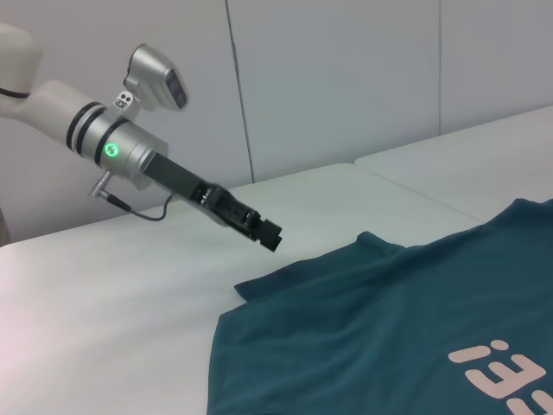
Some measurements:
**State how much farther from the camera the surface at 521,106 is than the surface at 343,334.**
609 mm.

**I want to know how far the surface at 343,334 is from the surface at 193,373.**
134 mm.

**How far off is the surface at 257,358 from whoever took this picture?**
449 mm.

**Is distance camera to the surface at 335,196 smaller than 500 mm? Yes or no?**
No.

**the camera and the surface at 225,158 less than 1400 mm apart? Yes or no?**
Yes.

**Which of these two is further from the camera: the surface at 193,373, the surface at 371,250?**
The surface at 371,250.

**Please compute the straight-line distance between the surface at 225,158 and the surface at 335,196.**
210 mm.

